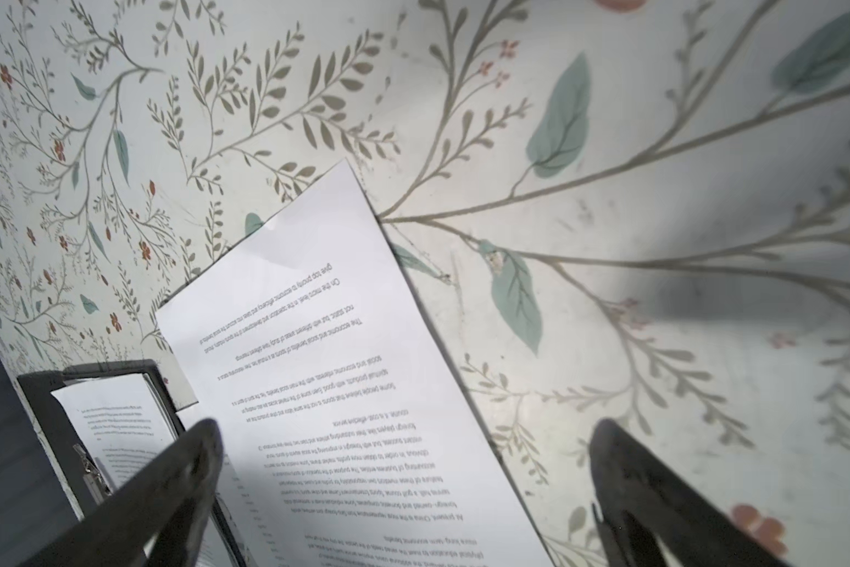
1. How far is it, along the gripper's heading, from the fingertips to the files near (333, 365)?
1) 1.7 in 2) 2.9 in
2) 2.9 in
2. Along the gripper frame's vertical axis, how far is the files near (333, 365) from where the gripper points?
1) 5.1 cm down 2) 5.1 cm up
1) 5.1 cm down
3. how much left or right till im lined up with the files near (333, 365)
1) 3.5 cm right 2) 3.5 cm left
2) 3.5 cm left
